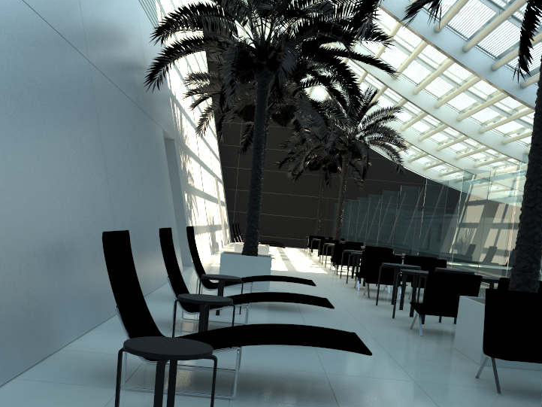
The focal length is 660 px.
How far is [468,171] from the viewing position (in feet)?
41.7

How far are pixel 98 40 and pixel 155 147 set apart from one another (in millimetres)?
4211

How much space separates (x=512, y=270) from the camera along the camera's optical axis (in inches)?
298

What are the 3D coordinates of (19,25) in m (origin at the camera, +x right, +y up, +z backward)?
(-2.33, 1.63, -6.31)

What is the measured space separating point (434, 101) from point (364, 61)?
1286 centimetres

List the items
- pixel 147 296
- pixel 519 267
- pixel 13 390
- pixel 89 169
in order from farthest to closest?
pixel 147 296 > pixel 89 169 > pixel 519 267 > pixel 13 390

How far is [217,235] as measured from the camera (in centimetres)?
2755

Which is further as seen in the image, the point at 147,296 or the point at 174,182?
the point at 174,182

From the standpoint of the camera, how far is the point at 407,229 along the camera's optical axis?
60.2 ft

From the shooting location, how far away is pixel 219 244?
1107 inches

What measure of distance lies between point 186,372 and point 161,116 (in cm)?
1069

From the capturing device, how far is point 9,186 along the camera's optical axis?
17.4 ft

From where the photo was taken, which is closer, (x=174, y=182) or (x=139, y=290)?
(x=139, y=290)

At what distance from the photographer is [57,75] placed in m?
7.28

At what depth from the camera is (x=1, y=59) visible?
567 cm

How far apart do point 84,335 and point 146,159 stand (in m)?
6.05

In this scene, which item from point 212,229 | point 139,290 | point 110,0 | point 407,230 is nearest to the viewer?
point 139,290

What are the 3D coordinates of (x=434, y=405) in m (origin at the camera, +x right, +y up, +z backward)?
(1.30, -1.60, -5.06)

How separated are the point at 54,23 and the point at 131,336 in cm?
429

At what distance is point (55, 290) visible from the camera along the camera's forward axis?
598 centimetres

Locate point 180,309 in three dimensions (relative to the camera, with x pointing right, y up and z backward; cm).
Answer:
(-128, -148, -907)

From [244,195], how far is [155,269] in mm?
26530

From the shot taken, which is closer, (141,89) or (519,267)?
(519,267)
